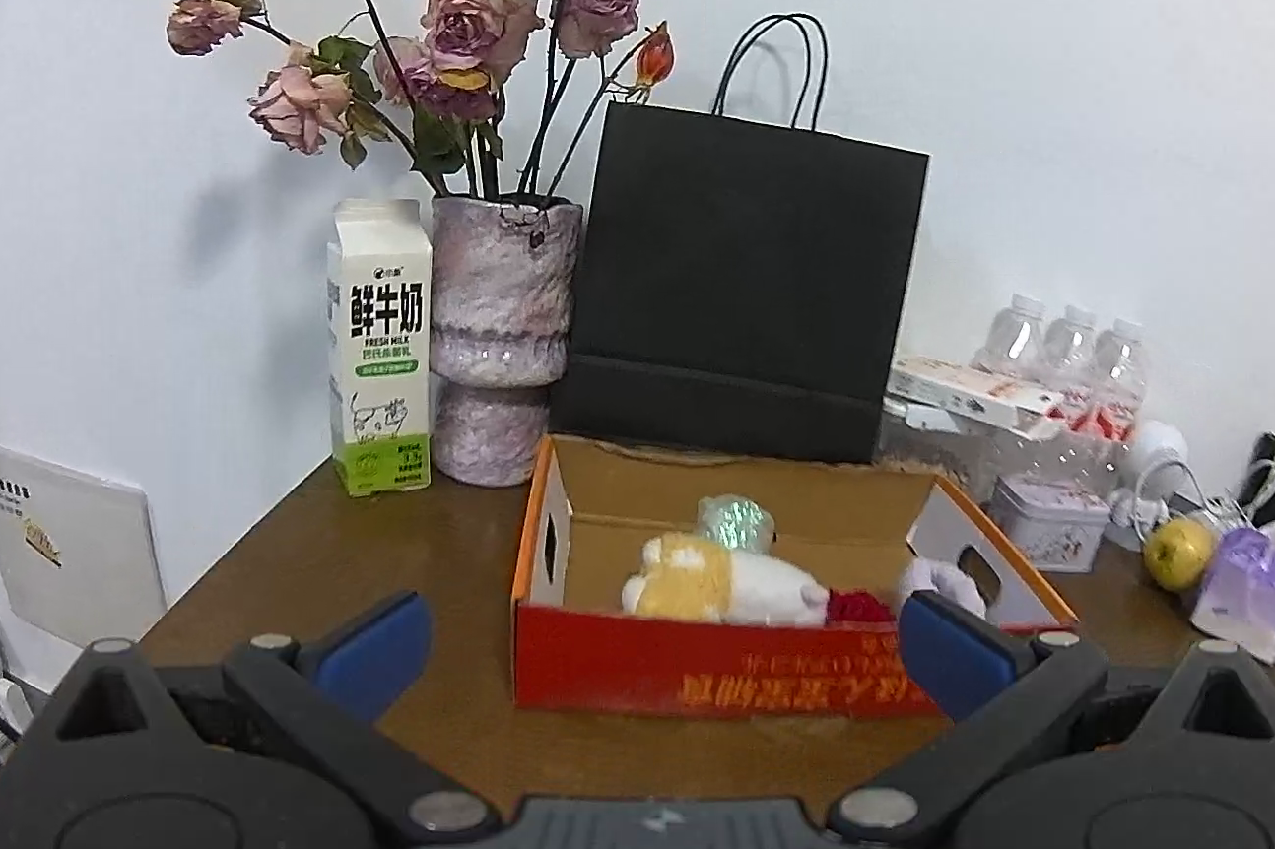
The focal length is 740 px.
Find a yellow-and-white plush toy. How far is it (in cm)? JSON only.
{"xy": [688, 578], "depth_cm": 43.0}
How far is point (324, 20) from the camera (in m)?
0.604
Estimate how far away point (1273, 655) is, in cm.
45.5
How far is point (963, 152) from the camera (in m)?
0.628
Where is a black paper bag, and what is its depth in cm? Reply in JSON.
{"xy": [743, 272], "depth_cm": 56.4}
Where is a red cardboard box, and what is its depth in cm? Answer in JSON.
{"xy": [846, 521], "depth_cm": 60.7}
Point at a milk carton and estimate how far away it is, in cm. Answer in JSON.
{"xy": [381, 249], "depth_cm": 52.5}
